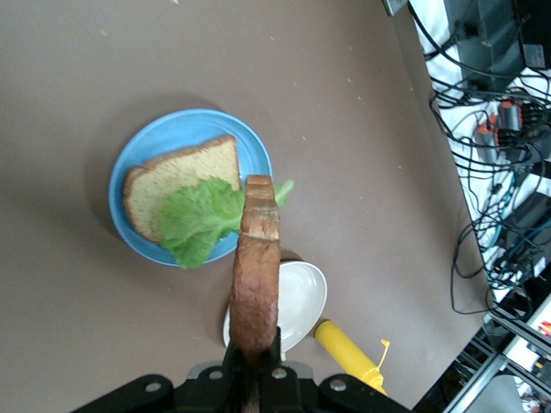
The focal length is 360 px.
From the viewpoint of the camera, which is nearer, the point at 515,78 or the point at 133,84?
the point at 133,84

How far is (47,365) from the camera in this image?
1.443 feet

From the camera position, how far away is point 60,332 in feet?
1.42

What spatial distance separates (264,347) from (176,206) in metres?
0.29

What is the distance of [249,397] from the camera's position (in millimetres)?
126

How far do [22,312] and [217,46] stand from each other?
0.37 metres

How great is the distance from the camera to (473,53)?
0.58 meters

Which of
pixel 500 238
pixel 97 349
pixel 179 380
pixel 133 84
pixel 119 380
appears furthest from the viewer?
pixel 500 238

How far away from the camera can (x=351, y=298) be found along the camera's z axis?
739mm

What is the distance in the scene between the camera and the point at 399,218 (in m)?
0.71

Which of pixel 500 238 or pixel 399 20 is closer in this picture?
pixel 399 20

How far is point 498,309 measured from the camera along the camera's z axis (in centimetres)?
125.0

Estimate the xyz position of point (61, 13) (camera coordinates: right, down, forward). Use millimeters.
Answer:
(-188, -170, 314)

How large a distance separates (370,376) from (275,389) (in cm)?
58.9

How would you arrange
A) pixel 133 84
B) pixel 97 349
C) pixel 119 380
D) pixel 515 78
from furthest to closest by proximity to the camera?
pixel 515 78, pixel 119 380, pixel 97 349, pixel 133 84

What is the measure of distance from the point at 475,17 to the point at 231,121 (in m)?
0.42

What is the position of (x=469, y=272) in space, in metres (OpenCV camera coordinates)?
(0.559, 0.191, 1.009)

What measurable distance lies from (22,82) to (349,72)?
387 mm

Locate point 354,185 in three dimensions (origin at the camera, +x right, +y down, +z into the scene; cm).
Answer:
(13.5, -3.5, 60.3)

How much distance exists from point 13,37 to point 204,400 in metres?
0.35

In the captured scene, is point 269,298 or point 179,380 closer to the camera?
point 269,298

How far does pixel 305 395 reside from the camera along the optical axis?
112 millimetres

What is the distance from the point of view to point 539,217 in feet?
3.35
